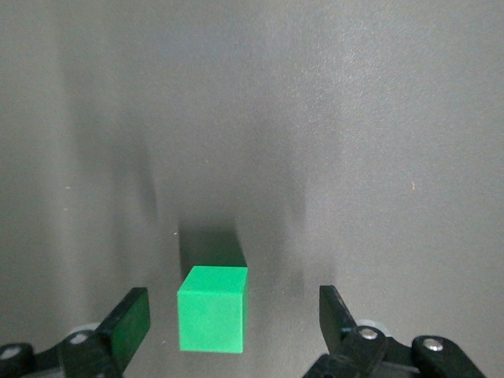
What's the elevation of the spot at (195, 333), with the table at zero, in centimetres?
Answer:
It's 3.5 centimeters up.
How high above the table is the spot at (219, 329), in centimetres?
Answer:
It's 3.6 centimeters up.
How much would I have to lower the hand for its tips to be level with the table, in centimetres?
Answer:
The tips are 3.1 centimeters up.
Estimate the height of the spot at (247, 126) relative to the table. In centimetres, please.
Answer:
Its height is 0.0 centimeters.
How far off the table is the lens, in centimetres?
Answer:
The camera is at 18.1 centimeters.
